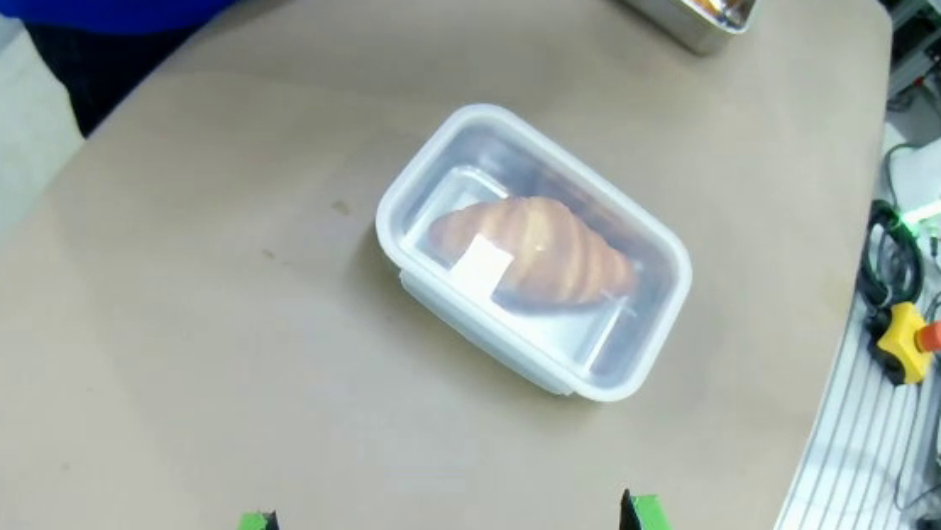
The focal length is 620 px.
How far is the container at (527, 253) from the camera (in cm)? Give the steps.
Physical span ≈ 19.4 cm
Edge pixels: (410, 163), (658, 351)
Apparent span = √((658 - 410)² + (351 - 163)²) = 311 px
Distance = focal length · physical span / apparent span = 620 · 19.4 / 311 = 38.7 cm
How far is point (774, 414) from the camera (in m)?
0.446
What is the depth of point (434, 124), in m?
0.440
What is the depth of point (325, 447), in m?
0.371
